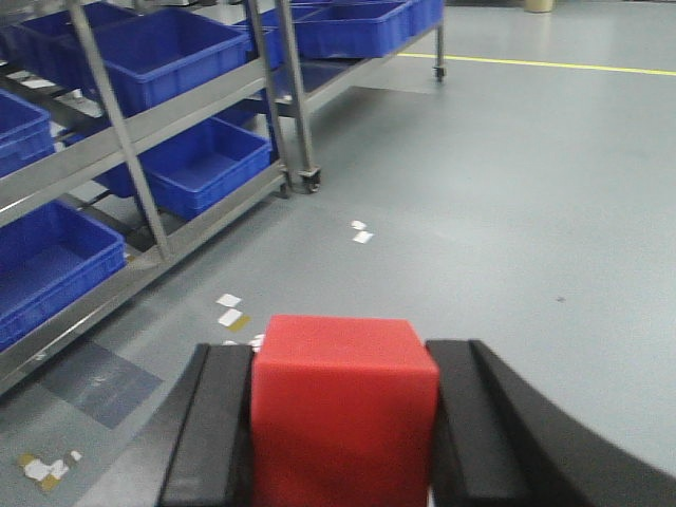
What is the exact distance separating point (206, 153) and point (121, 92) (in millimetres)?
592

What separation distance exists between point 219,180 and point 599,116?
1.831m

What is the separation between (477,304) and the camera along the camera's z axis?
1.546 metres

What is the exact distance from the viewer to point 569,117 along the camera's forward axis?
2.471 metres

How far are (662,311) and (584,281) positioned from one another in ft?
0.678

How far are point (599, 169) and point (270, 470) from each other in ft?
7.383

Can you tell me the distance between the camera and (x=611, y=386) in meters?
1.295

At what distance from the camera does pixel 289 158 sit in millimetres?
2214

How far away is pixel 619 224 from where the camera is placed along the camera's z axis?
1761mm

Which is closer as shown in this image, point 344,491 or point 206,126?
point 344,491

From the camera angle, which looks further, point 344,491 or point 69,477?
point 69,477

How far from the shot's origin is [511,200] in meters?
1.932

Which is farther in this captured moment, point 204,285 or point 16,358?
point 204,285

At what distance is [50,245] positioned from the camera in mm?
1739

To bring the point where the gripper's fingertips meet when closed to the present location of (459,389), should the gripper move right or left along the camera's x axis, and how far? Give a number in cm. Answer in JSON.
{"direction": "right", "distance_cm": 2.4}

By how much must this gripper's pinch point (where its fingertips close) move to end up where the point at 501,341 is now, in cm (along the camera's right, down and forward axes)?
(44.7, 25.5, 129.8)

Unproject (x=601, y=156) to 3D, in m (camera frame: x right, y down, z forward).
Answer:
(1.089, -0.323, 2.160)

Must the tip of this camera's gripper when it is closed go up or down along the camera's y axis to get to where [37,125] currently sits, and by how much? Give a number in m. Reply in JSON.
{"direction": "up", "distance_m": 0.314}

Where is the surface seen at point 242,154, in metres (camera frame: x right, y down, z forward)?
(-0.356, -0.312, 2.019)

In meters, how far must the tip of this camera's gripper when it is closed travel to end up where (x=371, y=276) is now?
1.574

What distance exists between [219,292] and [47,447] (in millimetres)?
621

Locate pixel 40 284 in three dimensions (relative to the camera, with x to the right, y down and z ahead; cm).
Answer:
(-88.6, 14.7, 159.8)

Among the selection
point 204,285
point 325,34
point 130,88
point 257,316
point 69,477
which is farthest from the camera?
point 325,34

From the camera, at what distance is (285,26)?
1.783m

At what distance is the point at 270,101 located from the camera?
189.3 centimetres

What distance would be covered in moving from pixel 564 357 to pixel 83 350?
1.323 meters

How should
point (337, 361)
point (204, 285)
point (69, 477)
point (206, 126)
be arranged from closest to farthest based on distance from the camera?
point (337, 361)
point (69, 477)
point (204, 285)
point (206, 126)
